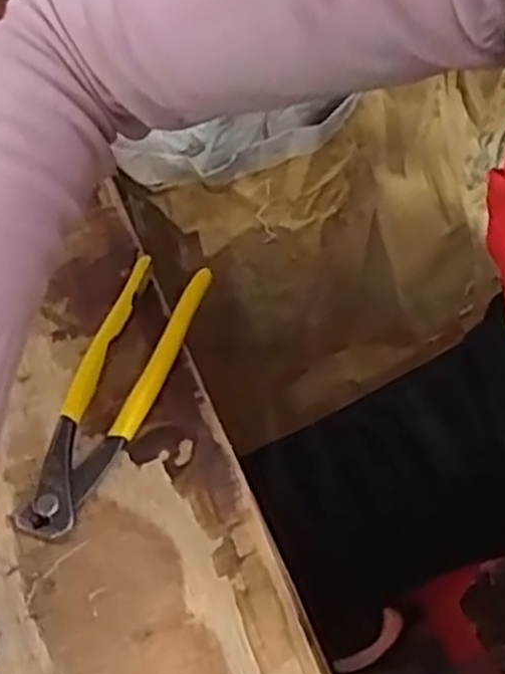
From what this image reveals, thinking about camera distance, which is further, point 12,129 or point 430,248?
point 430,248

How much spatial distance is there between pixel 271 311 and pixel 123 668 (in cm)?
33.0

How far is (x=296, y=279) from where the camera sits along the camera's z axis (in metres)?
0.62

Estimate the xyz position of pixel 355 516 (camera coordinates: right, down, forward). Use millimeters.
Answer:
(64, 111, 493)

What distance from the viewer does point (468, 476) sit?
1.611ft

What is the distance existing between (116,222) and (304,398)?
29.9cm

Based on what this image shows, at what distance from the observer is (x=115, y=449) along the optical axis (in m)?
0.41

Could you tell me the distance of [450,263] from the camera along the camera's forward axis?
2.265 ft

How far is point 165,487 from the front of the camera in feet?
1.29

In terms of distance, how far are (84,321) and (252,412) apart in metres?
0.29

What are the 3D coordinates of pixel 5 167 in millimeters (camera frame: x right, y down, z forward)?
(-109, -75, 347)

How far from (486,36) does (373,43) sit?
0.143ft

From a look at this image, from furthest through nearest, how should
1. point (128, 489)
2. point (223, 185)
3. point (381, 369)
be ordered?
point (381, 369), point (223, 185), point (128, 489)

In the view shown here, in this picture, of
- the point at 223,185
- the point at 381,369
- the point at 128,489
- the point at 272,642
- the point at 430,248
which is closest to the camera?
the point at 272,642

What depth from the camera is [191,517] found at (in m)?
0.39

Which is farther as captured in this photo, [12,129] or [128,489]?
[128,489]

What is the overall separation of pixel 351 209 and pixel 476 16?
13.10 inches

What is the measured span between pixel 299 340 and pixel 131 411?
283 millimetres

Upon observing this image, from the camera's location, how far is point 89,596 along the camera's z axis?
0.37 m

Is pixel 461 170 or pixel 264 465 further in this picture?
pixel 461 170

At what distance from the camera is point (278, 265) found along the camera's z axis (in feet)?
1.98

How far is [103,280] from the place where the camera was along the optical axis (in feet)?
1.54

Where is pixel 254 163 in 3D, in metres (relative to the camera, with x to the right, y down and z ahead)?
(0.001, -0.124, 0.561)
